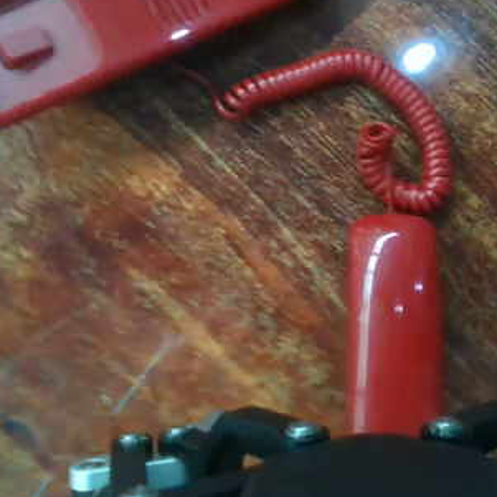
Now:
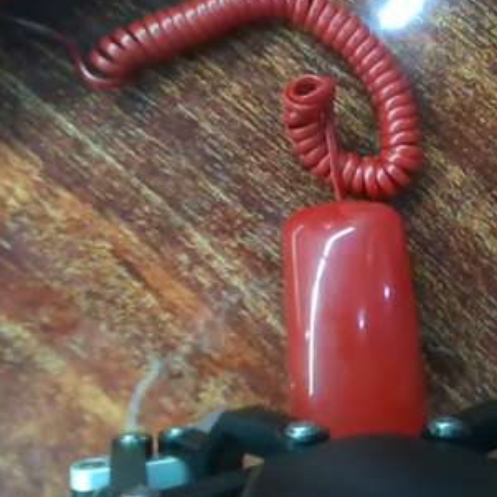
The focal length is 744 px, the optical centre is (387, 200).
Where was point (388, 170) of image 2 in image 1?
[428, 194]
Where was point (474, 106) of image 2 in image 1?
[492, 152]
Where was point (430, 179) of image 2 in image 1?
[455, 202]
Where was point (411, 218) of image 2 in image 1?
[439, 230]
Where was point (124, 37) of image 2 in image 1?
[250, 84]
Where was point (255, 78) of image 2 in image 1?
[335, 119]
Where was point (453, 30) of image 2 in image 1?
[480, 96]
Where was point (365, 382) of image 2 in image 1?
[402, 341]
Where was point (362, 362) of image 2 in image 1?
[401, 327]
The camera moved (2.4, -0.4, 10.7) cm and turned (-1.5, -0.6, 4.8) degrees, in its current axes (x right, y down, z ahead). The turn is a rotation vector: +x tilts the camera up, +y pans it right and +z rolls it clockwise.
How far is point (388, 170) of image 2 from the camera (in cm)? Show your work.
Match in image 1: (428, 194)
Lens distortion: small
Corrected for the turn = (428, 194) rotated by (1.5, 0.6, -4.8) degrees = (434, 171)
Shift in x = 434 - 388 = 46 px
Pixels from centre = 434 - 387 = 47 px
Depth = (focal length * move right - pixels from centre * move ahead) / shift = (744 * 2.4 - 47 * 10.7) / 46 = (1785.6 - 502.9) / 46 = 1282.7 / 46 = 27.9 cm
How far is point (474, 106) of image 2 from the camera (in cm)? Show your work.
Match in image 1: (492, 152)
Lens distortion: small
Corrected for the turn = (492, 152) rotated by (1.5, 0.6, -4.8) degrees = (495, 123)
Shift in x = 495 - 474 = 21 px
Pixels from centre = 495 - 387 = 108 px
Depth = (focal length * move right - pixels from centre * move ahead) / shift = (744 * 2.4 - 108 * 10.7) / 21 = (1785.6 - 1155.6) / 21 = 630 / 21 = 30.0 cm
